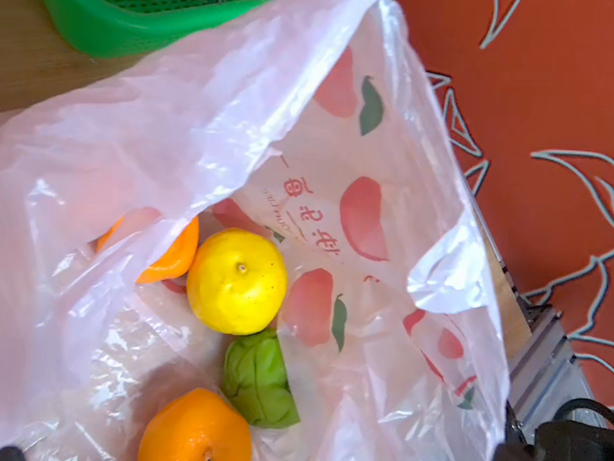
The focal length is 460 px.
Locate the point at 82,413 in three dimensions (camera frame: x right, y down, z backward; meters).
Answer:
(-0.152, 0.115, -0.298)

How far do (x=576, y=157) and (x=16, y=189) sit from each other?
71.1 centimetres

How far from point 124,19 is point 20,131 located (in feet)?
0.635

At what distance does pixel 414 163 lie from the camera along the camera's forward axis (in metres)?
0.204

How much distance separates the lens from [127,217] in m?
0.139

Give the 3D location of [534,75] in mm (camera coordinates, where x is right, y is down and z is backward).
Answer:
(306, -201, -672)

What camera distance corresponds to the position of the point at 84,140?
0.133m

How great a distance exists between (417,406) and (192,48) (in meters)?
0.232

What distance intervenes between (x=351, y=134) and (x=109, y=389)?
0.232 m

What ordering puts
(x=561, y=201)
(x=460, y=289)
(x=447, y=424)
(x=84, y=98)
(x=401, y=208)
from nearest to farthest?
(x=84, y=98)
(x=460, y=289)
(x=401, y=208)
(x=447, y=424)
(x=561, y=201)

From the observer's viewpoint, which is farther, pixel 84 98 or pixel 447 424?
pixel 447 424

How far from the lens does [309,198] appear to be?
29.5cm

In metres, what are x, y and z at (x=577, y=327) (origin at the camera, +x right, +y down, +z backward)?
(0.389, 0.131, -0.743)

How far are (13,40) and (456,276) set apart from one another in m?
0.351

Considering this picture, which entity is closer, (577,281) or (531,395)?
(531,395)

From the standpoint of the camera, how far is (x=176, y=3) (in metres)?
0.436

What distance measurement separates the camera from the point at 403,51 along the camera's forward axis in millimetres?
178

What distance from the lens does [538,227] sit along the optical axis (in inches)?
28.84

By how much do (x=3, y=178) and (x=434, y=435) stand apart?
25.6 cm

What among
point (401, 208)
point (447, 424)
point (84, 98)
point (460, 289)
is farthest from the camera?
point (447, 424)

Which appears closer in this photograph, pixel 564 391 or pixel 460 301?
pixel 460 301

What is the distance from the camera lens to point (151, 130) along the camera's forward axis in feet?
0.450

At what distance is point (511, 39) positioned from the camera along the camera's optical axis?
67.6 cm
